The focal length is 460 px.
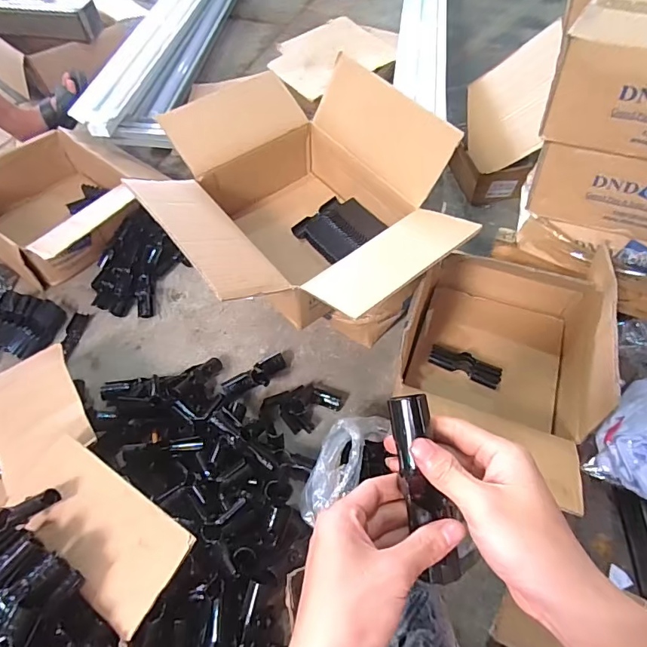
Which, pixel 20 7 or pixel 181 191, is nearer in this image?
pixel 181 191

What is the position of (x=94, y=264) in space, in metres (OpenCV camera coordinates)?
(-0.532, -0.138, 1.062)

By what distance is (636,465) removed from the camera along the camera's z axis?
695 millimetres

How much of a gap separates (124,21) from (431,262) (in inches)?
56.25

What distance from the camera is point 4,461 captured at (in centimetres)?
69.2

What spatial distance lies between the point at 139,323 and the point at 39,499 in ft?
1.46

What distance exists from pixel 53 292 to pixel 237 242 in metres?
0.57

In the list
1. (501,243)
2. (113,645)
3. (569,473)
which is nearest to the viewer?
(113,645)

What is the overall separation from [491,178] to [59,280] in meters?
1.03

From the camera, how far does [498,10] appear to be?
173.8 cm

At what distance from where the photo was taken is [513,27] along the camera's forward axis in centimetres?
168.1

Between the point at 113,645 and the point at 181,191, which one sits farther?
the point at 181,191

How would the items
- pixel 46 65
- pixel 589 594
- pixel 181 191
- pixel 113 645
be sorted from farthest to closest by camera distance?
pixel 46 65
pixel 181 191
pixel 113 645
pixel 589 594

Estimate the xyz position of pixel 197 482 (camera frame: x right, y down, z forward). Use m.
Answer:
(-0.201, 0.255, 0.731)

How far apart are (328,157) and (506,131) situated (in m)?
0.46

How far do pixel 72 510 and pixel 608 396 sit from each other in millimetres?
739

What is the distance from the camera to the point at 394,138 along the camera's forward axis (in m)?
0.79

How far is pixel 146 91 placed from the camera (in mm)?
1221

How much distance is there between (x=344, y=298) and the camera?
0.65 metres

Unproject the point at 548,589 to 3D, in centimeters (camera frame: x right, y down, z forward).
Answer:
(12.9, 15.3, 26.3)

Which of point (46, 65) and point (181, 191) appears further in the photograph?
point (46, 65)

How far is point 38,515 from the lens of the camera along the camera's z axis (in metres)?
0.61

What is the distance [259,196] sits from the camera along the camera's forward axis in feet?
3.13
